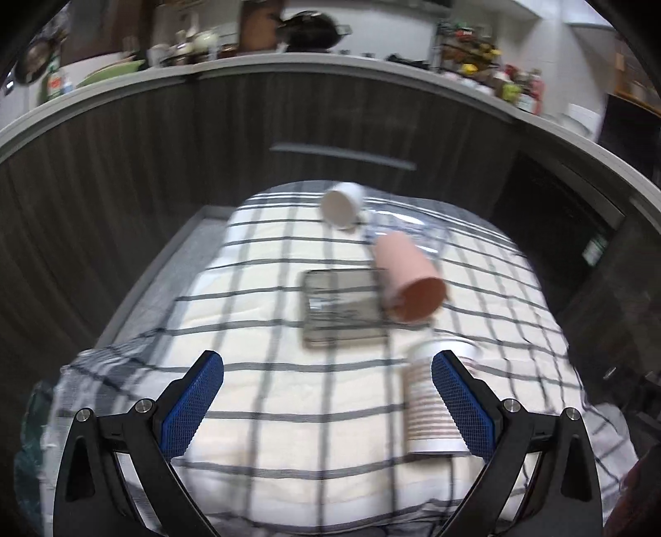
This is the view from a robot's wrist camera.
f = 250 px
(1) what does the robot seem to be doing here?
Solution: probably picking up or sorting cups
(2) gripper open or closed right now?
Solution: open
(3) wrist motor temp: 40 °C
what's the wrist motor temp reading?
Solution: The wrist motor temp reads 40 °C.
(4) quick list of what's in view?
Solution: gripper fingers, cups, clear containers, checked cloth, kitchen counter, cabinets, black pot, bottles
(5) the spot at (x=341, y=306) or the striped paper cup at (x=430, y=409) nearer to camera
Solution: striped paper cup
